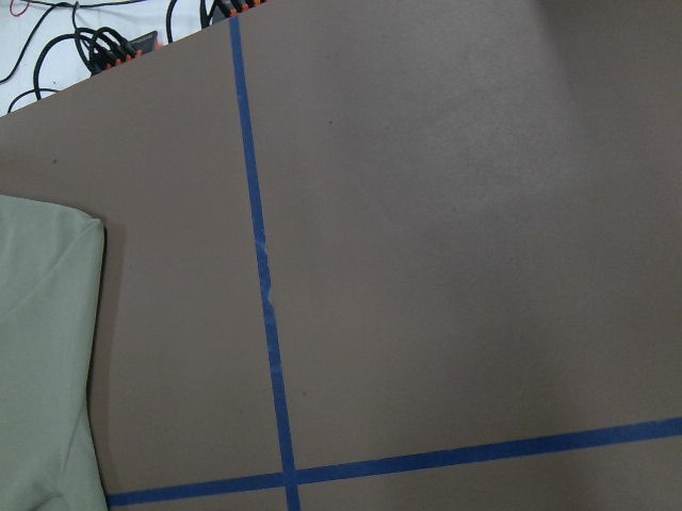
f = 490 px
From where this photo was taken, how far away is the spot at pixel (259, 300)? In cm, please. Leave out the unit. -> 39.4
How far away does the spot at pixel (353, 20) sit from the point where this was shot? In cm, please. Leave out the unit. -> 41.6
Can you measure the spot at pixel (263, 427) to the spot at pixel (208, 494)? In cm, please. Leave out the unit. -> 6.8
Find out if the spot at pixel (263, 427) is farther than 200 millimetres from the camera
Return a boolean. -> true
